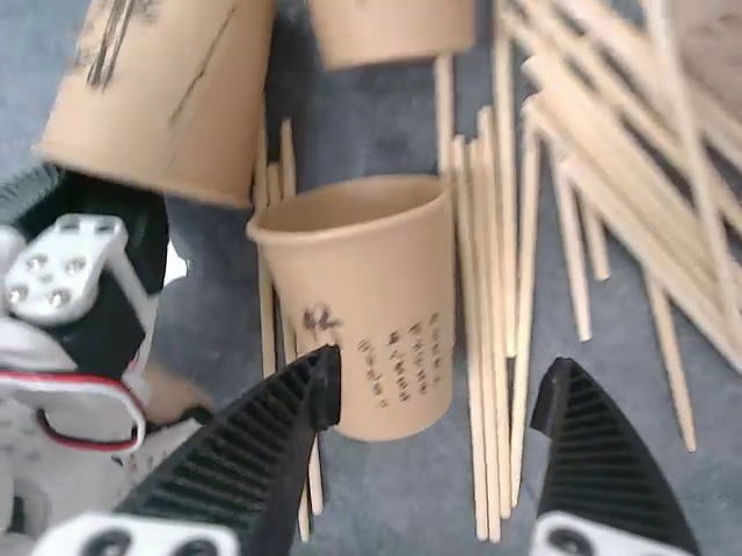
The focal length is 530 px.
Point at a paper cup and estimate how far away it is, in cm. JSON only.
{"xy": [356, 251], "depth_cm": 16.2}
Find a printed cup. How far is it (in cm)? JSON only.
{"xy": [369, 31], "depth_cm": 17.1}
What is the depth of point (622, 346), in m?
0.240
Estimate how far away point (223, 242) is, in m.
0.244
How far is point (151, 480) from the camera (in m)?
0.086
